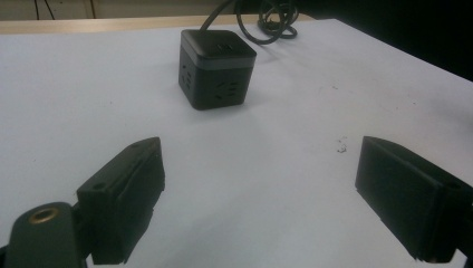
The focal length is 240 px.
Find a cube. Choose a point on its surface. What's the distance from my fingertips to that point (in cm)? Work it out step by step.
Where the fingertips would meet: at (257, 150), depth ≈ 11.4 cm
Cube: at (216, 69), depth ≈ 21.4 cm
Ahead = object depth − fingertip depth = 21.4 − 11.4 = 10.0 cm
Right of the fingertips ≈ -2.7 cm
Down from the fingertips ≈ -6.4 cm
Distance = √(ahead² + right² + down²) = √(10.0² + (-2.7)² + (-6.4)²) = 12.2 cm
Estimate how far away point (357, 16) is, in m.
0.868
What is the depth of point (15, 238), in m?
0.050
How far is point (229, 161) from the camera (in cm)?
19.9
